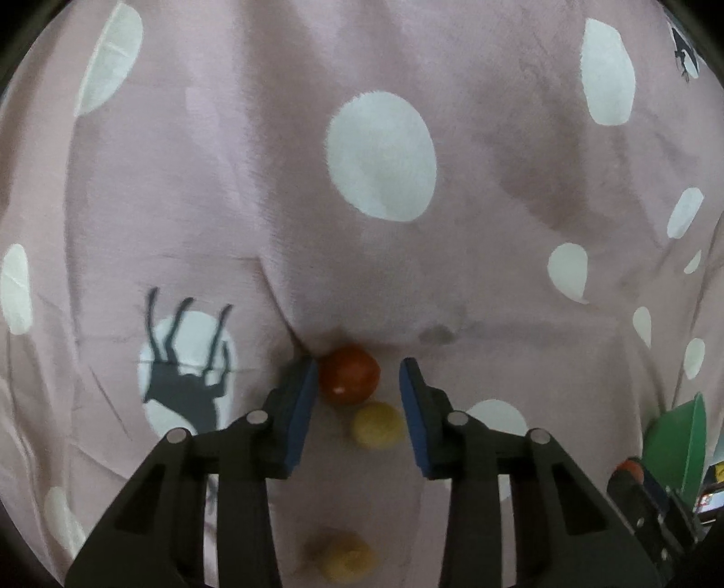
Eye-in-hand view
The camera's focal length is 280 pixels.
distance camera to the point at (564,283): 19.6 centimetres
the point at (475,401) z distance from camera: 14.9 centimetres
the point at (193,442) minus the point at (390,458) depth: -6.1 centimetres
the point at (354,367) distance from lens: 12.3 centimetres
